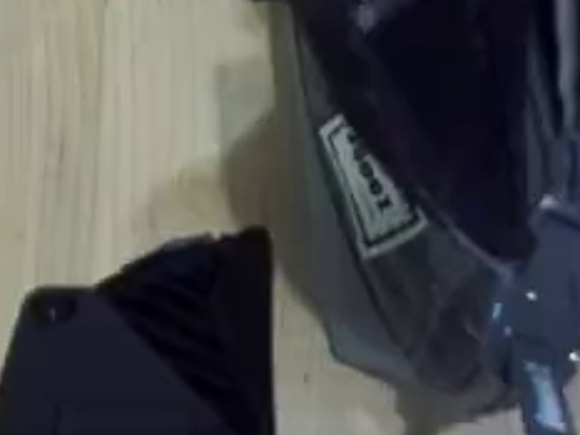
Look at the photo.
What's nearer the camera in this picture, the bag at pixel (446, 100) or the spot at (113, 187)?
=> the bag at pixel (446, 100)
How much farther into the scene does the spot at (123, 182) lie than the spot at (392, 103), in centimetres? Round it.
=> 14 centimetres
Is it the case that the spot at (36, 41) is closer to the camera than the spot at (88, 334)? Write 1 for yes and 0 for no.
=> 0
